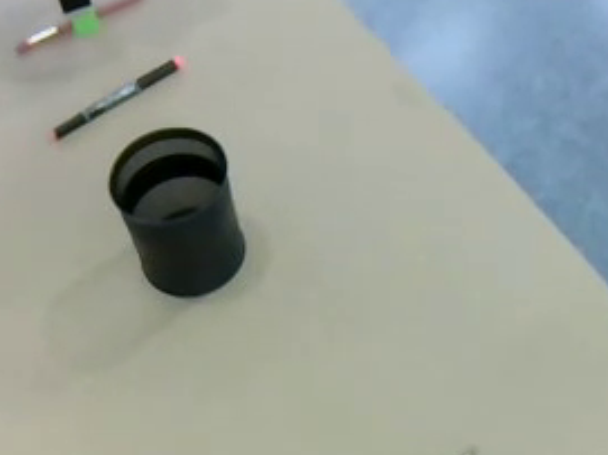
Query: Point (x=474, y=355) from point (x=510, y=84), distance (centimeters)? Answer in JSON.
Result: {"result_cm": 159.1}
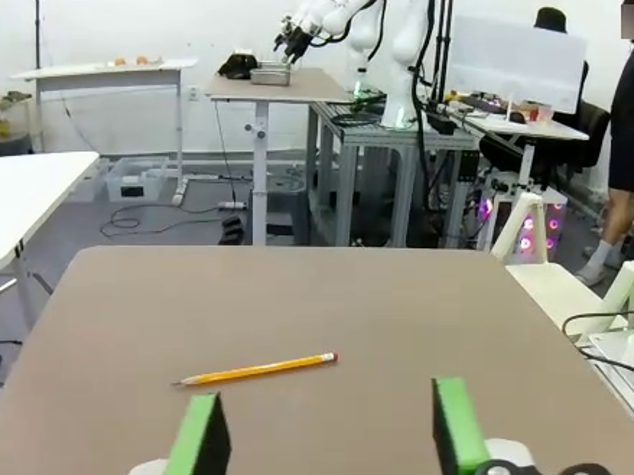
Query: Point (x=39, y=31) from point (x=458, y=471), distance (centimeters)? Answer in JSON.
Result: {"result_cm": 407.8}
